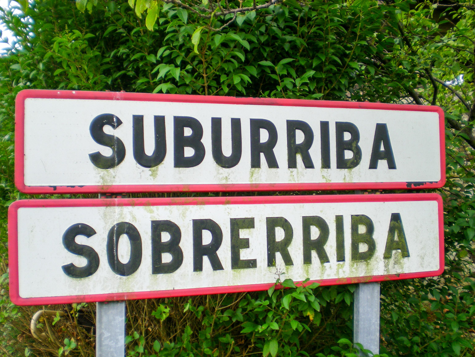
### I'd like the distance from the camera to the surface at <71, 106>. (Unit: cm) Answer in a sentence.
The depth is 104.8 cm.

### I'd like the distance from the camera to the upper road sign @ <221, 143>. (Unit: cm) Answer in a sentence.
The depth is 113.9 cm.

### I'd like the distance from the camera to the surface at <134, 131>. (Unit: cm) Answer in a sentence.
The depth is 108.6 cm.

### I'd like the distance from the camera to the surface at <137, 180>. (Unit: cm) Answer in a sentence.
The depth is 107.6 cm.

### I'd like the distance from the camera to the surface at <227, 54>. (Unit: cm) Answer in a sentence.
The depth is 127.3 cm.

